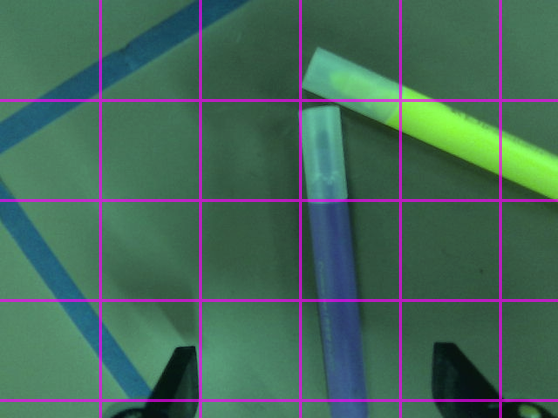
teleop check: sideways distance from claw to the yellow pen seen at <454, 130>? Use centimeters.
The left-right offset of the yellow pen seen at <454, 130> with respect to the end effector is 5.2 centimetres right.
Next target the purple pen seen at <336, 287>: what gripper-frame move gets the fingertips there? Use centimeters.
To land the fingertips on the purple pen seen at <336, 287>, translate the gripper 0.9 centimetres right, 2.6 centimetres up and 0.4 centimetres forward.
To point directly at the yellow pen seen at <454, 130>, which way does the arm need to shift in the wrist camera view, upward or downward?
To line up on the yellow pen seen at <454, 130>, the camera view shows the gripper should go up.
